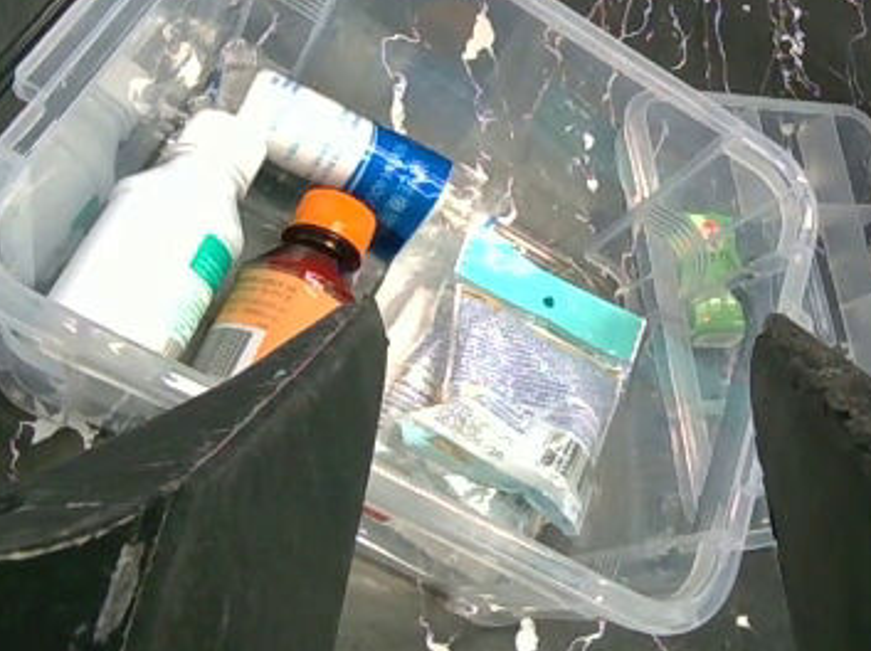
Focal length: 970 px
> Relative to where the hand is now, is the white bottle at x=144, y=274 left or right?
left
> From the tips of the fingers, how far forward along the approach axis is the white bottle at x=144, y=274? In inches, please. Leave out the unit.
3.6
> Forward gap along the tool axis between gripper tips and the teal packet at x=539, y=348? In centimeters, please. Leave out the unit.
10.4
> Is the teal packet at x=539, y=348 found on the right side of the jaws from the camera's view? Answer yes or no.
no
